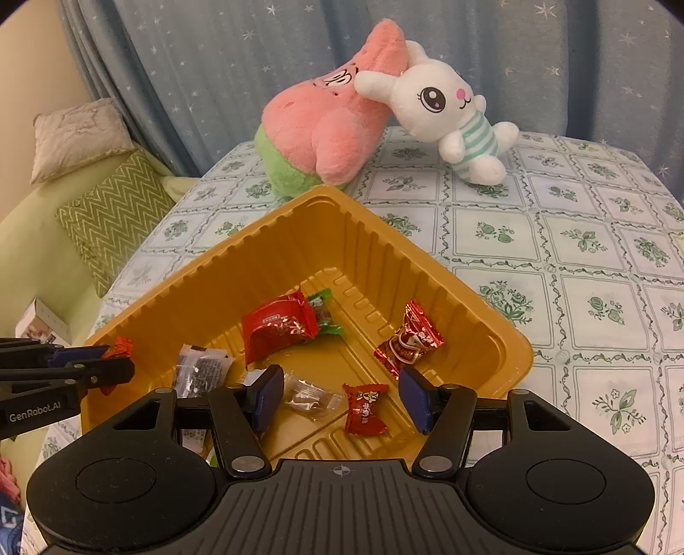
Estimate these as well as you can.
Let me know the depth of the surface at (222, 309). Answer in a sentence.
The surface at (222, 309) appears at a camera distance of 26.0 cm.
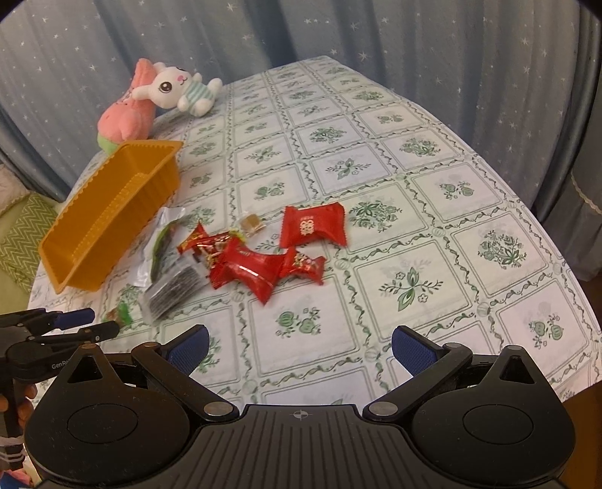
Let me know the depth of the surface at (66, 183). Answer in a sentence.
The surface at (66, 183) appears at a camera distance of 105.1 cm.
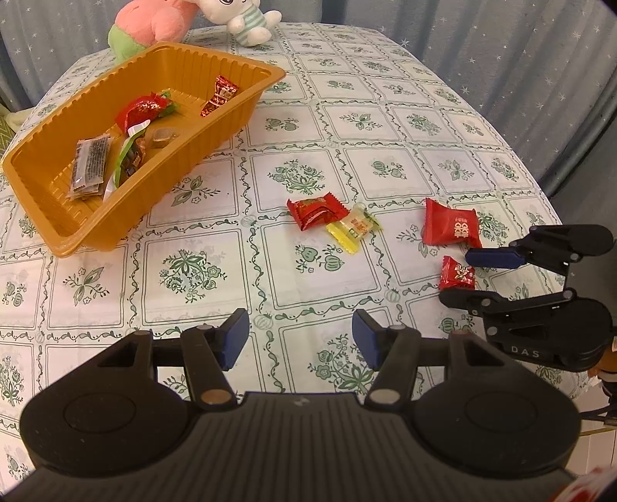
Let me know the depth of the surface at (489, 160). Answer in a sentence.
The surface at (489, 160) appears at a camera distance of 33.2 cm.
